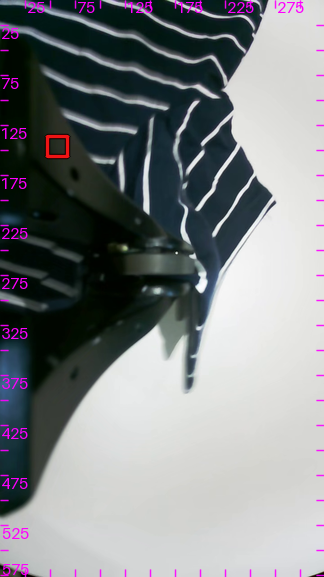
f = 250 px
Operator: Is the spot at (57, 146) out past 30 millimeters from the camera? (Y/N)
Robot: Y
